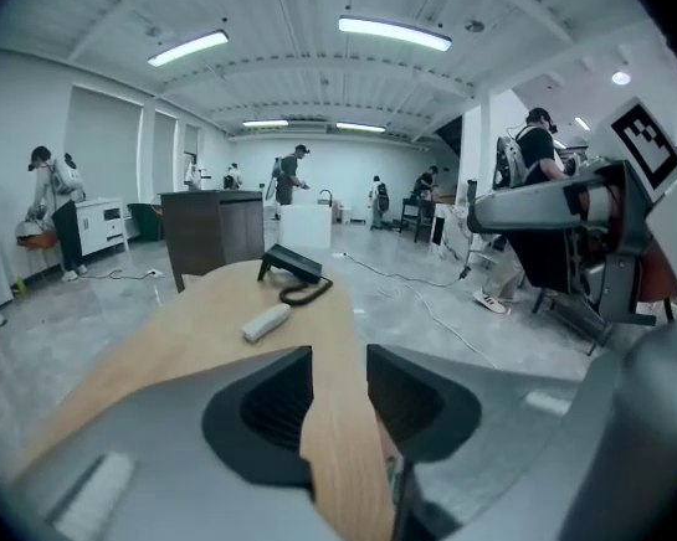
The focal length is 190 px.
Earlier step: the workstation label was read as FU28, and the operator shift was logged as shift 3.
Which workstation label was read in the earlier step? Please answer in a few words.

The label was FU28.

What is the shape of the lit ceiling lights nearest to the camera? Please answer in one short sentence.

They are long and narrow, like rectangular strips.

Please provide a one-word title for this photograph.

Workshop

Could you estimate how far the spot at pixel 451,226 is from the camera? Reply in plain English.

Measured from the camera, the spot at pixel 451,226 is 2.45 metres away.

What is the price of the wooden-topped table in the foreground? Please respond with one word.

Unknown

